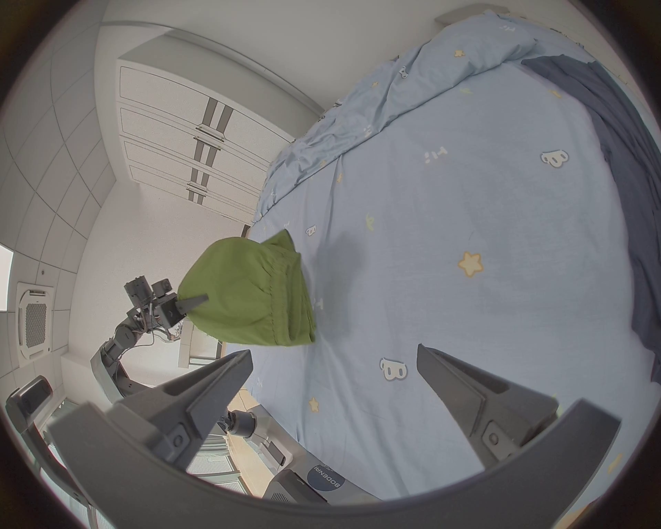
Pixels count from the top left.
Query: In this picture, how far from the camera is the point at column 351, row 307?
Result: 14.1 inches.
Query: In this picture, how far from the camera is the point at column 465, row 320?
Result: 7.9 inches.
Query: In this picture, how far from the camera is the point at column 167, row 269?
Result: 78.8 inches.
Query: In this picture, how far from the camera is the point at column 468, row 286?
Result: 8.3 inches.
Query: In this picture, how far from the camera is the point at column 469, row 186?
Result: 9.3 inches.
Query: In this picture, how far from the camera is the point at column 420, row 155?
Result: 12.8 inches.
